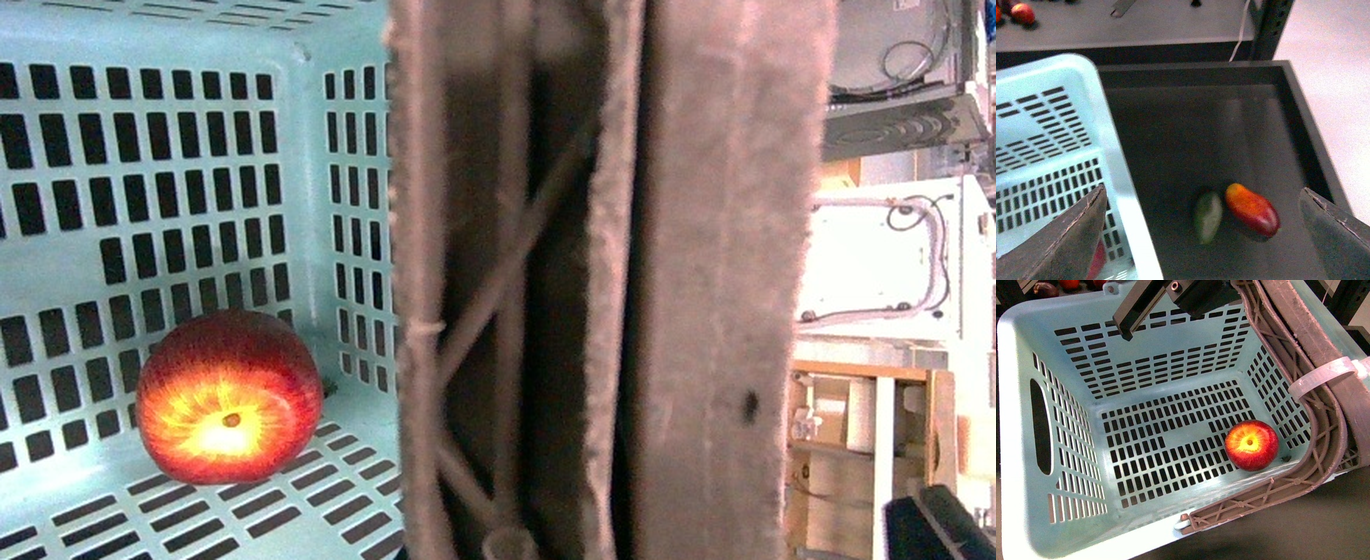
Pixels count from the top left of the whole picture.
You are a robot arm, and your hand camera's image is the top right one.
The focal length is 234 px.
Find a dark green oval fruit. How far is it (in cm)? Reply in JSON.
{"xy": [1207, 216], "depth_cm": 44.9}
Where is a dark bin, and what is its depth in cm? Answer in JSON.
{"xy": [1300, 117], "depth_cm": 55.9}
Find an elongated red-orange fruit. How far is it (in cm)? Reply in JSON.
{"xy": [1252, 209], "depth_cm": 45.1}
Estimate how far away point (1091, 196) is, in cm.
8.8
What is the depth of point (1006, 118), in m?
0.28
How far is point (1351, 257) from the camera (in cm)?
7.3
